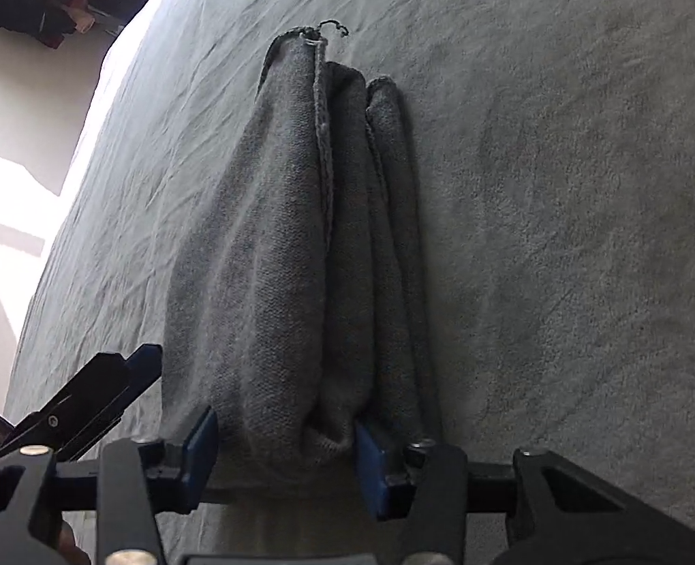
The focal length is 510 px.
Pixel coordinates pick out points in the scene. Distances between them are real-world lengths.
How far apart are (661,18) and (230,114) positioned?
0.345 meters

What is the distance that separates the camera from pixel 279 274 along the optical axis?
0.127 meters

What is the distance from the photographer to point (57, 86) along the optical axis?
2.025 m

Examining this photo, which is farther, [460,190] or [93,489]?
[460,190]

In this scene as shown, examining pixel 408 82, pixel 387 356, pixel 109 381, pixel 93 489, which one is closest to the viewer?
pixel 93 489

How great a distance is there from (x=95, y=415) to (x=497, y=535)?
146 mm

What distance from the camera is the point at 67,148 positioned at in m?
1.986

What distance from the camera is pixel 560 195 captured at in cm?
14.9

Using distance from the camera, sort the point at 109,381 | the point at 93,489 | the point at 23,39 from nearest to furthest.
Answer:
the point at 93,489
the point at 109,381
the point at 23,39

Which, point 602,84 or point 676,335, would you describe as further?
point 602,84

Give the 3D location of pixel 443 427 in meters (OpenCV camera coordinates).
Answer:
(0.029, 0.042, 0.144)

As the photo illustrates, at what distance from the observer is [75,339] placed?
60.5cm

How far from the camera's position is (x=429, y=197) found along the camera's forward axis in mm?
194

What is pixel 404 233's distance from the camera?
18.5cm

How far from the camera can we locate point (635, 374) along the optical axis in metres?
0.114

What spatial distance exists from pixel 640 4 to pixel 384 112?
0.119 meters

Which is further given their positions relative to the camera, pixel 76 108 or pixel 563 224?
pixel 76 108

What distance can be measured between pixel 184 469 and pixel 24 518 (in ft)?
0.117

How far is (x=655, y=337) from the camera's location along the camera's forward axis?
113 mm

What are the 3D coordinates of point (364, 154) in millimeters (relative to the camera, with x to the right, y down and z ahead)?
(6, -41, 158)

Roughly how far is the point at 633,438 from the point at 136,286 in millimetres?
446

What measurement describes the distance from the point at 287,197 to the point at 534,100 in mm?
99

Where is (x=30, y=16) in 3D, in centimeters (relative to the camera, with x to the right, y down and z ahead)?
(-145.9, -130.4, 182.0)
